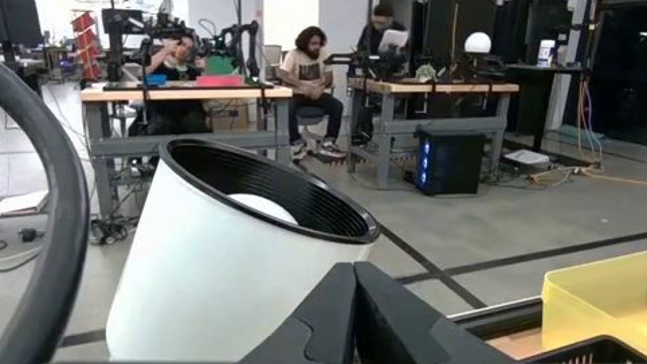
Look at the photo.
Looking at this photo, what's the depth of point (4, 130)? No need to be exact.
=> approx. 372 centimetres
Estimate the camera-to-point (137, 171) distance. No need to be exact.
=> approx. 295 centimetres
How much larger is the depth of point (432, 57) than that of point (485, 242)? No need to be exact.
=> approx. 88 centimetres
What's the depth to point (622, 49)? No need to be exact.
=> approx. 503 centimetres
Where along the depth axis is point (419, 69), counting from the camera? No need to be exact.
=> approx. 356 centimetres
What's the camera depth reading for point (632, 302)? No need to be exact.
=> approx. 43 centimetres
